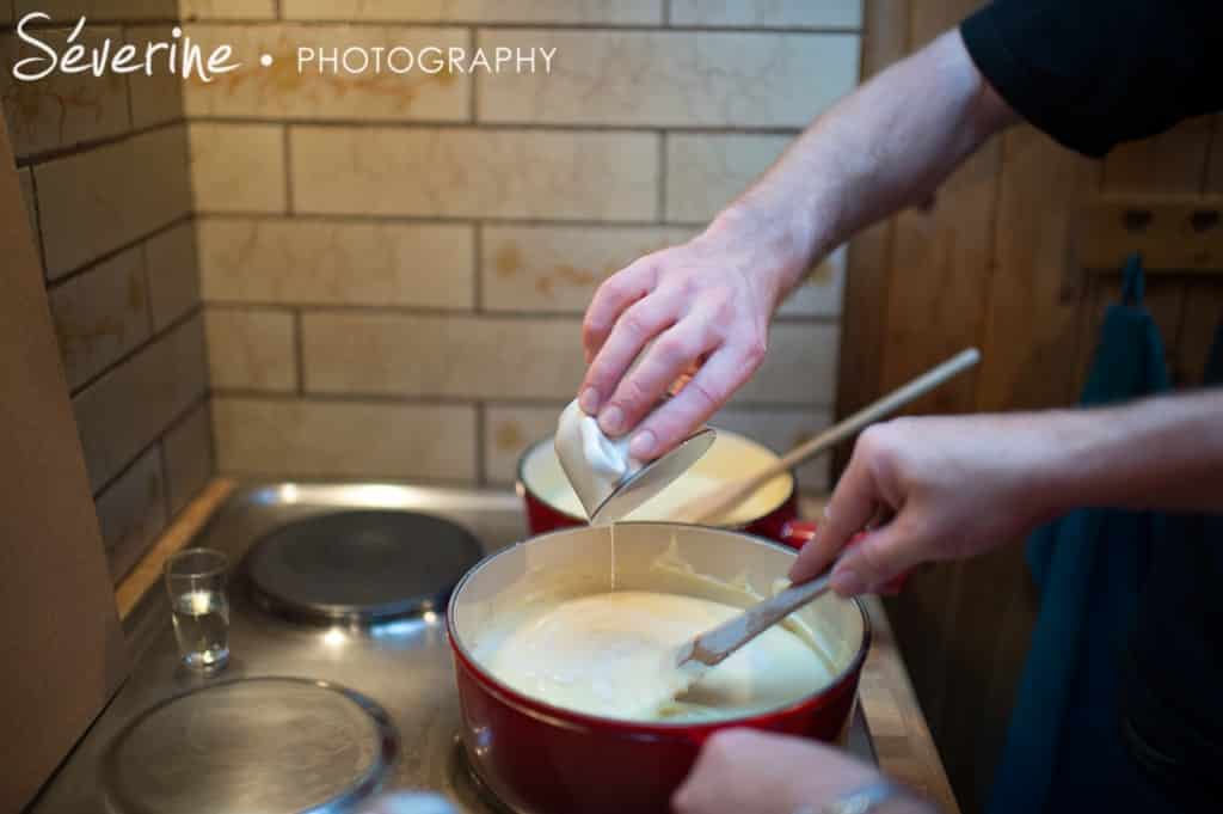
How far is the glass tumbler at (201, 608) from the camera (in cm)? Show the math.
Endpoints: (194, 547), (201, 670)
Actual span ~ 9.8 cm
Apparent span = sqrt((201 - 194)**2 + (670 - 547)**2) = 123 px
Focal length ~ 1170 px
Depth = focal length * actual span / apparent span = 1170 * 9.8 / 123 = 93.2 cm
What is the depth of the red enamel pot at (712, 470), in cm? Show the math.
Endpoints: (516, 479), (797, 489)
Actual span ~ 25.2 cm
Apparent span = sqrt((797 - 516)**2 + (489 - 479)**2) = 281 px
Depth = focal length * actual span / apparent span = 1170 * 25.2 / 281 = 104.9 cm
